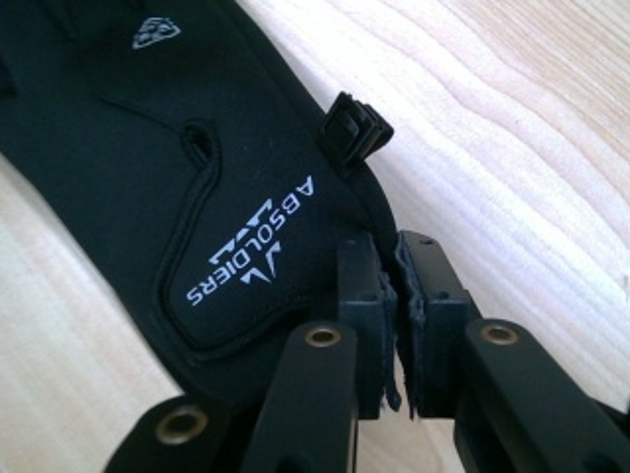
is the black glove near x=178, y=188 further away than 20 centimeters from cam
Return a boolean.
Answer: False
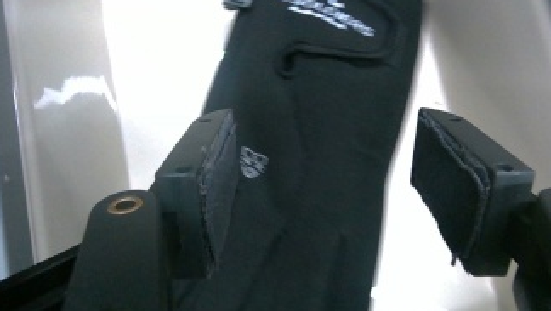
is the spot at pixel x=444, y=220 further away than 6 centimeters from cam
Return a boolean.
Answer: True
